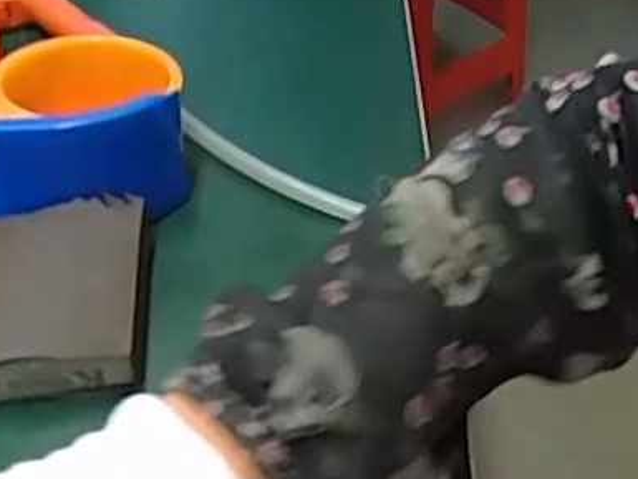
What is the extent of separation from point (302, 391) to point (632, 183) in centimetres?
11.7

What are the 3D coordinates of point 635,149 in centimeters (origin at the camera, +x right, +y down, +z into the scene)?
(9.7, -2.7, 28.5)

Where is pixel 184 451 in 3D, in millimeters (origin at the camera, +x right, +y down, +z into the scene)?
(-38, 60, 267)

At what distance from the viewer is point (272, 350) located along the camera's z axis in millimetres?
272

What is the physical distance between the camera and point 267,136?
709 mm

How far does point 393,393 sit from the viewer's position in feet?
0.898

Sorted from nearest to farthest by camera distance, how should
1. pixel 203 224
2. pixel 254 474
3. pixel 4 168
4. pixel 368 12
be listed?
1. pixel 254 474
2. pixel 4 168
3. pixel 203 224
4. pixel 368 12

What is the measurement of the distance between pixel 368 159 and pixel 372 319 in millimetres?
452

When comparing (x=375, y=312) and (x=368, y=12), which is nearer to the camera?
(x=375, y=312)

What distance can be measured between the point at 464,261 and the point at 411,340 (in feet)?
0.096

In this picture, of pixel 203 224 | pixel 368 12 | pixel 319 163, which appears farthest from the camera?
pixel 319 163

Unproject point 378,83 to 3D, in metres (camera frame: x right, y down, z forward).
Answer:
(0.043, -0.112, 0.671)

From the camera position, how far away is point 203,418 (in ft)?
0.888

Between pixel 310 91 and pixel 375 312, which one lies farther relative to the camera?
pixel 310 91

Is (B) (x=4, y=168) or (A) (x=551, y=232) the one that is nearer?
(A) (x=551, y=232)

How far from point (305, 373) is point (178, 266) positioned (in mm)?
175

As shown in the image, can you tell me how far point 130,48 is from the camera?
424 millimetres

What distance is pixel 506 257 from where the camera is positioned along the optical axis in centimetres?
28.1

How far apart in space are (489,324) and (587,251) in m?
0.037

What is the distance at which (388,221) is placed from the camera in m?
0.292

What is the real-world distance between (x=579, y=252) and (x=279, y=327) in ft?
0.303

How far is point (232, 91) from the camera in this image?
27.03 inches

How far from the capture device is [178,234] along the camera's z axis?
16.98 inches
